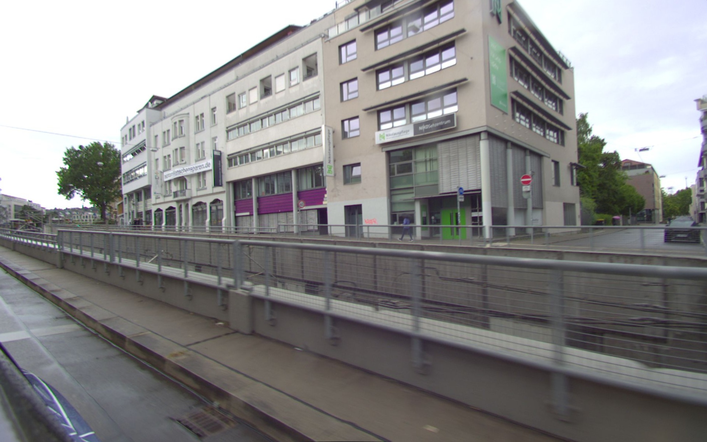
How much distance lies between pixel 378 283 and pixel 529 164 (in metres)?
21.3

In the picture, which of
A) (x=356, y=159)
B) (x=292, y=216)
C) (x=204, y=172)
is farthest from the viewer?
(x=204, y=172)

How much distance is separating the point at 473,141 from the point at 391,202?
7.26 m

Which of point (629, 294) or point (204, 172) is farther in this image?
point (204, 172)

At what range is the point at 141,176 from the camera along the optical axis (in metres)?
56.6

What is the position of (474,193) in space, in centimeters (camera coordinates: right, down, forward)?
(802, -159, 2336)

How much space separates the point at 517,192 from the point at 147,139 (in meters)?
51.7

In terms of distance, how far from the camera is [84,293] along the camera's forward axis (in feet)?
24.2

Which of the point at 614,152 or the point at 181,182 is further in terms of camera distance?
the point at 614,152

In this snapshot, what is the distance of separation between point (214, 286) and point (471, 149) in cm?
1760

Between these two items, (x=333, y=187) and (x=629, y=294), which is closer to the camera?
(x=629, y=294)

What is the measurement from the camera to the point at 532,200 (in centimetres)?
2867

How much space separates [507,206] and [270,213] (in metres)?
22.4

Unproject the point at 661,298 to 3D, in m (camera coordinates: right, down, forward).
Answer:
(6.85, 1.67, 8.04)

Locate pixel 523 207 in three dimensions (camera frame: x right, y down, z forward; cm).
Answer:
(1323, -90, 2766)

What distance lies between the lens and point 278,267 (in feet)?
55.7

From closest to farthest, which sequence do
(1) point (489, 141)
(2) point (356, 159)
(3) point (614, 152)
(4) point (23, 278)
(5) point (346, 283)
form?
(4) point (23, 278)
(5) point (346, 283)
(1) point (489, 141)
(2) point (356, 159)
(3) point (614, 152)

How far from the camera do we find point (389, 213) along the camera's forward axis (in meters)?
27.5

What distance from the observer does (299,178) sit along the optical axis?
3488 centimetres

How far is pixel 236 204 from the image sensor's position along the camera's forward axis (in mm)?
41522

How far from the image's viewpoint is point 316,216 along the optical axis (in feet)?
109

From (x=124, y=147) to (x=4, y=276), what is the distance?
61884mm

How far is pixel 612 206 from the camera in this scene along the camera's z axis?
63921 millimetres
